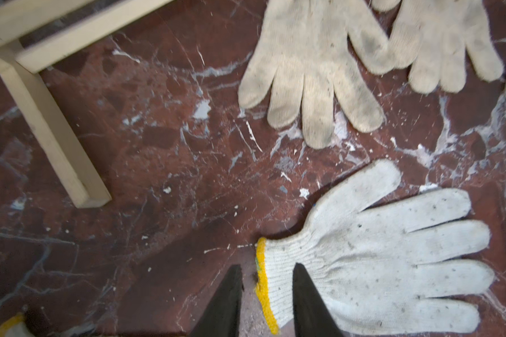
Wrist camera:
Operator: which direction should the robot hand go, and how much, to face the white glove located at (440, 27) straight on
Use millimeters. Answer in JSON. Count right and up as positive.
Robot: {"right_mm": 196, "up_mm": 122}
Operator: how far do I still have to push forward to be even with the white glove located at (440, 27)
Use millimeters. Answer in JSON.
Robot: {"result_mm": 195}
